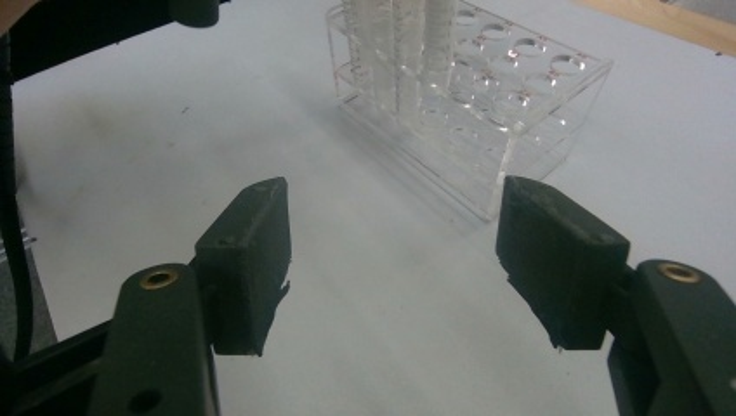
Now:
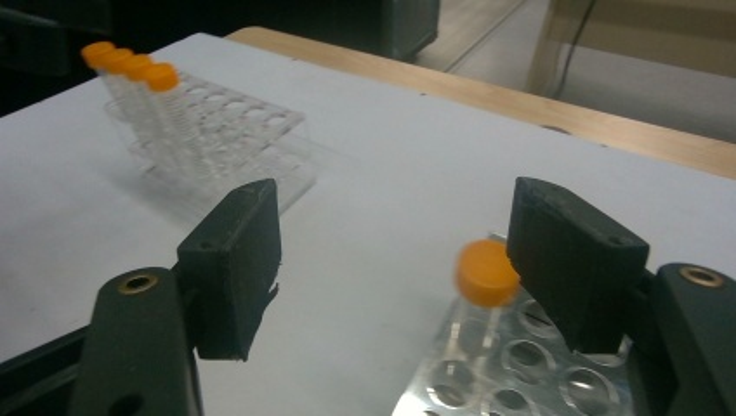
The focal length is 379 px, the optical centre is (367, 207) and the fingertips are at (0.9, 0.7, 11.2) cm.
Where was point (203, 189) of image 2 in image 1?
[418, 138]
